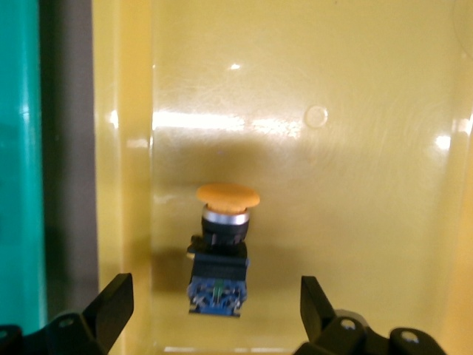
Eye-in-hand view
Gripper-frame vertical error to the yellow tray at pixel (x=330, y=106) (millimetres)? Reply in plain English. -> It's 104 mm up.
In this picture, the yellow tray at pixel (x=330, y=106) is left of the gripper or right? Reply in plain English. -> Looks like right.
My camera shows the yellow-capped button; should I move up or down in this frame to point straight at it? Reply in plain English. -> That's a move up.
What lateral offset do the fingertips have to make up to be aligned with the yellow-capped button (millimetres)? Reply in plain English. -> That's 4 mm to the right.
